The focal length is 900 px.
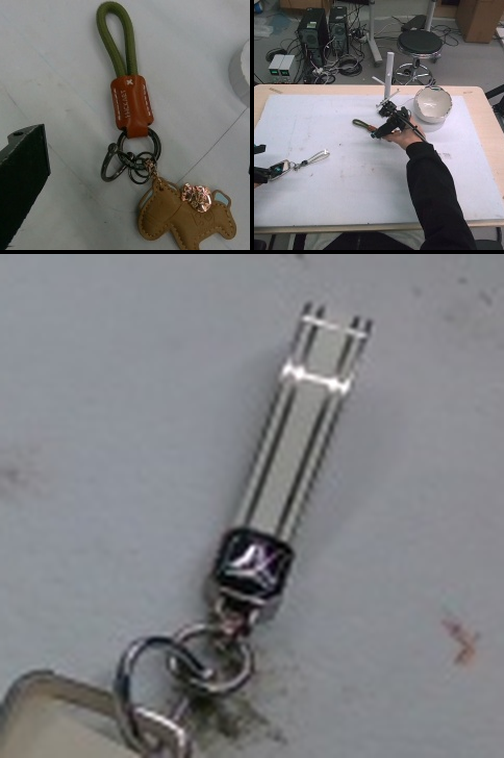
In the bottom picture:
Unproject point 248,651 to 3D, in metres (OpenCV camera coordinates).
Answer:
(-0.002, 0.030, 0.188)

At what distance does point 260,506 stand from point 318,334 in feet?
0.189

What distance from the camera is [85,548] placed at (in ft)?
0.651

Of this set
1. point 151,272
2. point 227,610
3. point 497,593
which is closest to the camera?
point 227,610

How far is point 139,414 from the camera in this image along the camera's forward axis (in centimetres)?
22.7

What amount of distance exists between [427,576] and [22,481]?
94 millimetres

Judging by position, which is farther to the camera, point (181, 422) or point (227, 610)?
point (181, 422)

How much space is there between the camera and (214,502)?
0.215 meters

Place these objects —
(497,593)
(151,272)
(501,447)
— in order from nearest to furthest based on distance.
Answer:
(497,593), (501,447), (151,272)

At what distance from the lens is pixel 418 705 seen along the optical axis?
19.1cm

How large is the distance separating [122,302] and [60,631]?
0.109 metres

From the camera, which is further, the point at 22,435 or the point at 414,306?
the point at 414,306

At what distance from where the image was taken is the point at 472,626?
0.207m

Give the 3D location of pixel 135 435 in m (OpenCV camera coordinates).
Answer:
(-0.029, -0.018, 0.223)

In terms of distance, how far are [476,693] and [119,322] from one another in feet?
0.433

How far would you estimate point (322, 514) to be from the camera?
219mm

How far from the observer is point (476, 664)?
0.201 meters

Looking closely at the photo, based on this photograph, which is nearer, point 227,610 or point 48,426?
point 227,610

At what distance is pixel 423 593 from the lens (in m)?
0.210

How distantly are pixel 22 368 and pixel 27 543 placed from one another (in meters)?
0.056

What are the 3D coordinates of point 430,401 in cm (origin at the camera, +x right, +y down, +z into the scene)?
(4.6, -2.8, 25.1)

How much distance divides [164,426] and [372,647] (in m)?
0.074

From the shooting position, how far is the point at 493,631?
0.207 metres
